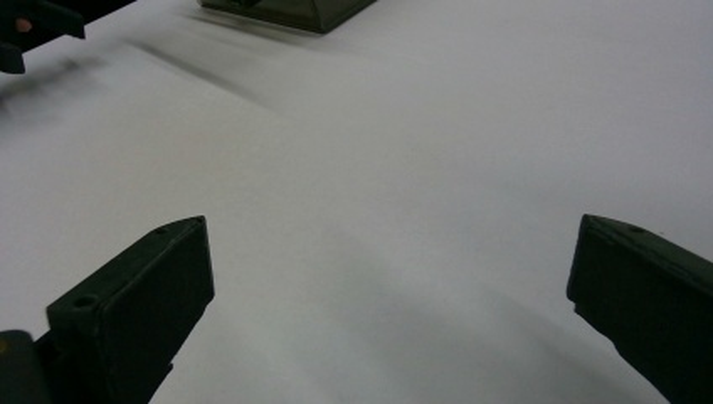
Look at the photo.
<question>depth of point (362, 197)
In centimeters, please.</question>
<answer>16.9 centimeters</answer>
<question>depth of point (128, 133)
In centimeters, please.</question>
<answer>26.6 centimeters</answer>
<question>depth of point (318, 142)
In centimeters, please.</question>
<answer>20.6 centimeters</answer>
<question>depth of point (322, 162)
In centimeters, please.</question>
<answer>19.3 centimeters</answer>
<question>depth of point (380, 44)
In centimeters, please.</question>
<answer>26.6 centimeters</answer>
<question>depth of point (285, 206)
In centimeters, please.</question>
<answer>17.8 centimeters</answer>
